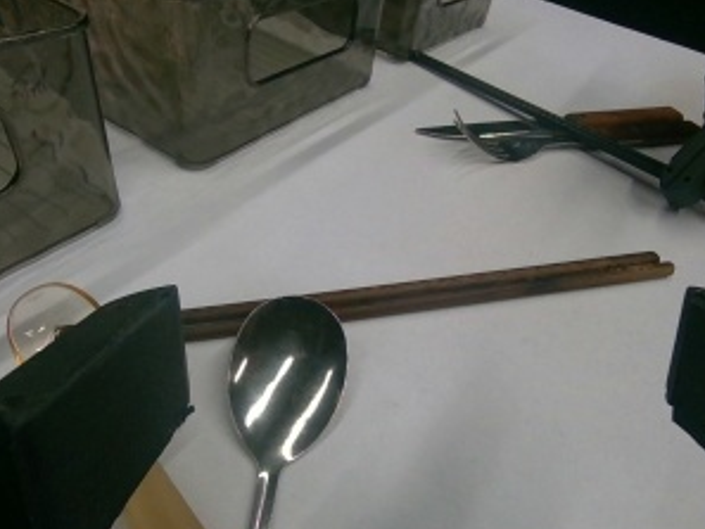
Say whether point column 551, row 164 sits closer to the lens than the amber spoon near column 43, row 316 does. True or false?

False.

Find the depth of point column 582, row 413. Use cm.

I'd say 17.8 cm.

camera to the metal spoon near column 286, row 371 distance pls
Use cm.

Looks like 15.8 cm.

Point column 240, row 359 — depth? Use cm.

It's roughly 15.9 cm from the lens.

Can you see whether point column 340, row 432 or point column 468, row 340 is farther from the camera?

Point column 468, row 340 is the more distant one.

camera to point column 596, row 489 distance pls
Use cm.

It's 15.8 cm away.

distance from camera to point column 176, row 62? Use cm.

Estimated at 21.0 cm.

